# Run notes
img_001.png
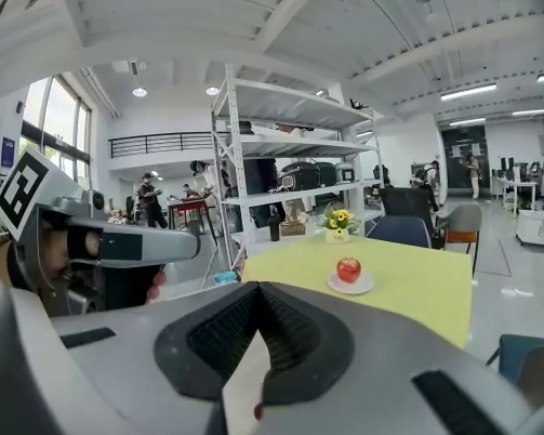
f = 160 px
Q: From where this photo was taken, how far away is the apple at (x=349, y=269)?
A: Measured from the camera, the apple at (x=349, y=269) is 1.6 ft away.
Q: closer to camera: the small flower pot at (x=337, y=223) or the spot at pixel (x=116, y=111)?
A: Checking the small flower pot at (x=337, y=223) against the spot at pixel (x=116, y=111), the one with less depth is the small flower pot at (x=337, y=223).
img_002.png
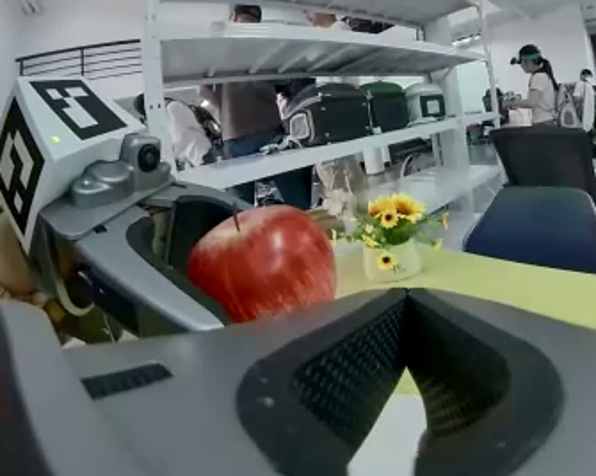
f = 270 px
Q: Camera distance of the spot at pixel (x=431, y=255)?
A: The camera depth at the spot at pixel (x=431, y=255) is 1.9 ft.
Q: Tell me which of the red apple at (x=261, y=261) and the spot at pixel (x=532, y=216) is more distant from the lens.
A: Out of the red apple at (x=261, y=261) and the spot at pixel (x=532, y=216), the one further from the camera is the spot at pixel (x=532, y=216).
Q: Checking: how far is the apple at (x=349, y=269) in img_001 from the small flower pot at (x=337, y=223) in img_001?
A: The segment joining the apple at (x=349, y=269) in img_001 and the small flower pot at (x=337, y=223) in img_001 has a length of 1.2 ft.
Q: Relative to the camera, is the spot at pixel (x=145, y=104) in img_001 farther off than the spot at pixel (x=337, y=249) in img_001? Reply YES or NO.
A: YES.
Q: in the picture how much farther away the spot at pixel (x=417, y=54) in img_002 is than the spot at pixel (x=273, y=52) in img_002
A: The front-to-back separation from the spot at pixel (x=273, y=52) in img_002 back to the spot at pixel (x=417, y=54) in img_002 is 0.5 ft.
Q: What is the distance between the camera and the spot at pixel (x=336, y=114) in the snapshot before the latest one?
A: The spot at pixel (x=336, y=114) in the snapshot before the latest one appears at a camera distance of 5.6 ft.
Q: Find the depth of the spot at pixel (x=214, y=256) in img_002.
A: Seen from the camera, the spot at pixel (x=214, y=256) in img_002 lies at a depth of 0.5 ft.
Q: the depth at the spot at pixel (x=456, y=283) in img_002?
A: In camera coordinates, the spot at pixel (x=456, y=283) in img_002 has a depth of 1.6 ft.
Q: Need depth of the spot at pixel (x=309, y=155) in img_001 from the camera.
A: The spot at pixel (x=309, y=155) in img_001 appears at a camera distance of 6.6 ft.
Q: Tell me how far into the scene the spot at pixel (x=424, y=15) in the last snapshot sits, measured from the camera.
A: From the look of it, the spot at pixel (x=424, y=15) in the last snapshot is 4.7 ft from the camera.
